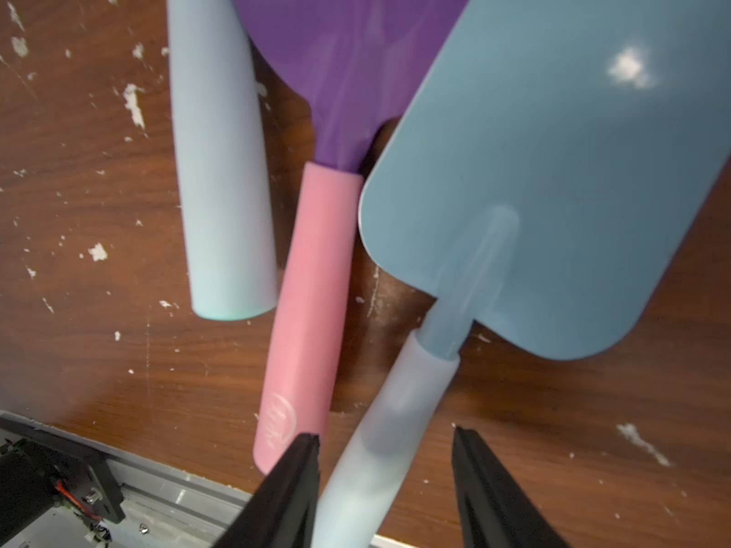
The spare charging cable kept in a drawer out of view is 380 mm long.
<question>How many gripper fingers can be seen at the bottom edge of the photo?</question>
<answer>Two gripper fingers</answer>
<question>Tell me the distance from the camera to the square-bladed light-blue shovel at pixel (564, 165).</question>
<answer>Its depth is about 7.4 cm.</answer>
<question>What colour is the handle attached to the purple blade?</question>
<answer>The handle attached to the purple blade is pink.</answer>
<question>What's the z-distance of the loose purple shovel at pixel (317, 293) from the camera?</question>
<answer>I'd say 9.8 cm.</answer>
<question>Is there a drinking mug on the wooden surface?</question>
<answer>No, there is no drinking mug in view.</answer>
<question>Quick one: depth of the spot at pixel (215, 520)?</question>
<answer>It's roughly 21.1 cm from the lens.</answer>
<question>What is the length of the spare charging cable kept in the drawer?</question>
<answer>380 mm</answer>
